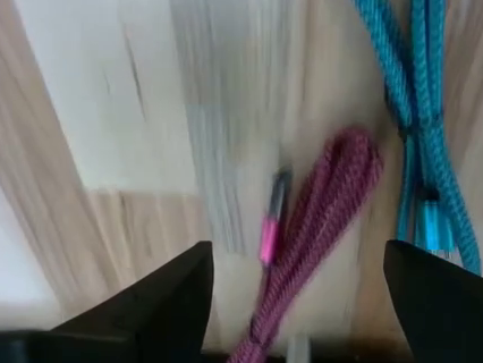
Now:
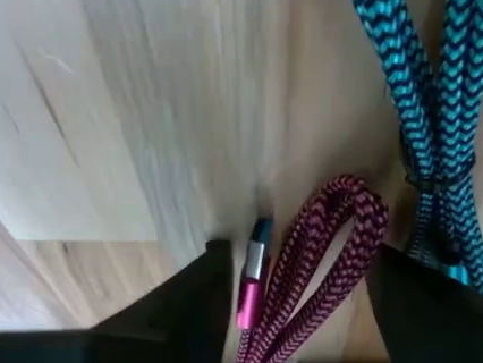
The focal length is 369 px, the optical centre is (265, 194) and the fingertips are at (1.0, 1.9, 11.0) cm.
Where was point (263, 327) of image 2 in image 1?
[279, 264]
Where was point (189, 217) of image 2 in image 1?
[224, 171]
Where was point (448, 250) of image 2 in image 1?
[424, 188]
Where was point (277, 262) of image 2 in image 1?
[294, 209]
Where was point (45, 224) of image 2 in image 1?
[113, 176]
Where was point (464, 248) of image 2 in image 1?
[438, 190]
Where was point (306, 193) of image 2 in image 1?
[317, 152]
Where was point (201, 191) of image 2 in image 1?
[235, 148]
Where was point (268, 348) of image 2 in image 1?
[281, 284]
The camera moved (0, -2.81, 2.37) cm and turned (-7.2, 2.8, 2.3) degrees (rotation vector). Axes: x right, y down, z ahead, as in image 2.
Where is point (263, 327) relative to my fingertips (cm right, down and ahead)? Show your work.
Same point in image 1: (279, 264)
Lens distortion: small
With the camera's turn undone = (279, 264) rotated by (7.2, -2.8, -2.3) degrees = (263, 217)
Disparity in y = 217 - 327 = -110 px
Pixels from centre = 217 - 194 = 23 px
Depth = (focal length * move down - pixels from centre * move ahead) / disparity = (369 * (-2.81) - 23 * 2.37) / (-110) = (-1036.89 - 54.51) / (-110) = -1091.4 / (-110) = 9.9 cm
Right of the camera = (x - centre x) * depth / focal length = (263 - 265) * 9.9 / 369 = -0.1 cm
Down from the camera = (y - centre y) * depth / focal length = (327 - 194) * 9.9 / 369 = 3.6 cm
From the fingertips = (right, down, depth) - fingertips = (-0.1, 3.6, 9.9) - (1.0, 1.9, 11.0) = (-1.1, 1.7, -1.1) cm
Between the fingers? maybe
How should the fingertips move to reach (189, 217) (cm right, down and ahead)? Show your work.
Same point in image 1: (224, 171)
Lens distortion: small
With the camera's turn undone = (224, 171) rotated by (7.2, -2.8, -2.3) degrees = (203, 126)
Disparity in y = 126 - 217 = -91 px
Pixels from centre = 126 - 194 = -68 px
Depth = (focal length * move down - pixels from centre * move ahead) / disparity = (369 * (-2.81) - (-68) * 2.37) / (-91) = (-1036.89 - (-161.16)) / (-91) = -875.73 / (-91) = 9.6 cm
Right of the camera = (x - centre x) * depth / focal length = (189 - 265) * 9.6 / 369 = -2.0 cm
Down from the camera = (y - centre y) * depth / focal length = (217 - 194) * 9.6 / 369 = 0.6 cm
From the fingertips = (right, down, depth) - fingertips = (-2.0, 0.6, 9.6) - (1.0, 1.9, 11.0) = (-3.0, -1.3, -1.4) cm
Between the fingers? maybe
